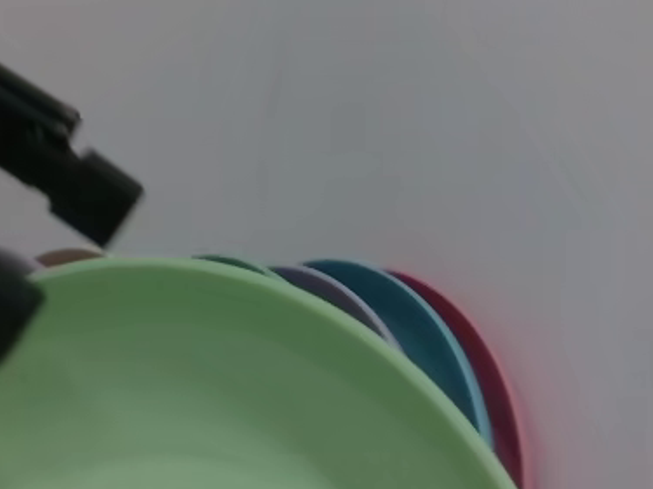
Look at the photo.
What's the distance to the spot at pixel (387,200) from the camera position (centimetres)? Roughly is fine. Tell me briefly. Maybe 54 cm.
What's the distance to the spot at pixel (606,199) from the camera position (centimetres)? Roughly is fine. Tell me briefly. Maybe 45 cm.
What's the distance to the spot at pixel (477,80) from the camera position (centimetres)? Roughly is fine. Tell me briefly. Maybe 50 cm.
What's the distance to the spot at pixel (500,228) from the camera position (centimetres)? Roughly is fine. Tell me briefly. Maybe 49 cm.
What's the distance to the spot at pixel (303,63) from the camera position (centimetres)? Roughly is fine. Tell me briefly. Maybe 58 cm.
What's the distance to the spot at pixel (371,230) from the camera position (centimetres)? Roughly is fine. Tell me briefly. Maybe 54 cm.
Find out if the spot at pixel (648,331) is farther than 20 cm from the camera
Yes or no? Yes.
